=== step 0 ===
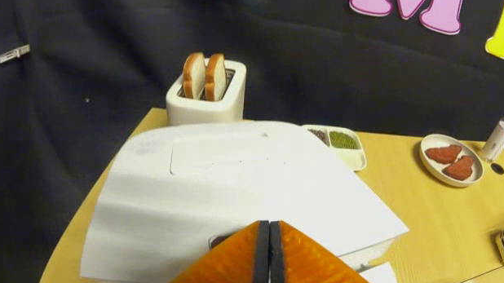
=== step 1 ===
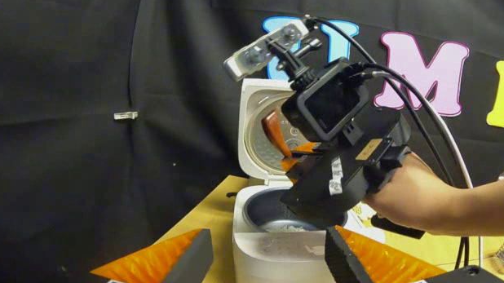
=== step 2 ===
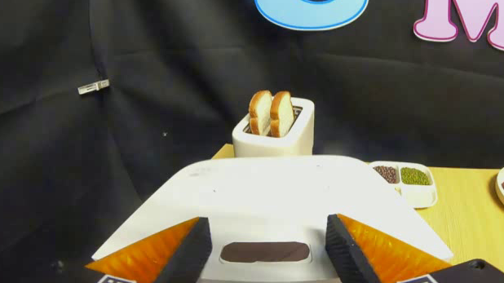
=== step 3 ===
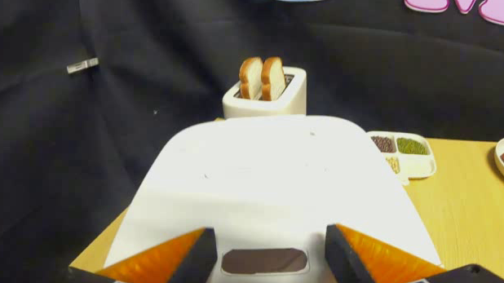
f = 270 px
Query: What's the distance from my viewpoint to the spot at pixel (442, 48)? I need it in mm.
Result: The camera is 463 mm from the spot at pixel (442, 48).
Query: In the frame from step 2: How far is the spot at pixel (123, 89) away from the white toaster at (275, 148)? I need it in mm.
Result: It's about 605 mm.
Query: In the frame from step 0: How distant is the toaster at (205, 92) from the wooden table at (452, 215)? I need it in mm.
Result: Around 557 mm, point to point.
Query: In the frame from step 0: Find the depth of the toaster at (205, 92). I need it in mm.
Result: I'd estimate 441 mm.
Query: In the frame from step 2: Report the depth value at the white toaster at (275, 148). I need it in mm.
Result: About 422 mm from the camera.
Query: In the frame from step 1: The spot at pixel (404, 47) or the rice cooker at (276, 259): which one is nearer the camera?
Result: I'd say the rice cooker at (276, 259).
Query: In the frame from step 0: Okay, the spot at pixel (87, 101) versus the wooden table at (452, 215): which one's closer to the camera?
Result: Going with the wooden table at (452, 215).
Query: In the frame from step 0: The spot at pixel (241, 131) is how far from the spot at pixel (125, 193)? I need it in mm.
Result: Estimated: 144 mm.
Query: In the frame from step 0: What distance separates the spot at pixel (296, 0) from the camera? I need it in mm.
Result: The depth is 504 mm.
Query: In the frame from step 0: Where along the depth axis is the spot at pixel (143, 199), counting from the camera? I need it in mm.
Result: Somewhere near 199 mm.
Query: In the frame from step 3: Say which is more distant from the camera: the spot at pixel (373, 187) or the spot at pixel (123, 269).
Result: The spot at pixel (373, 187).
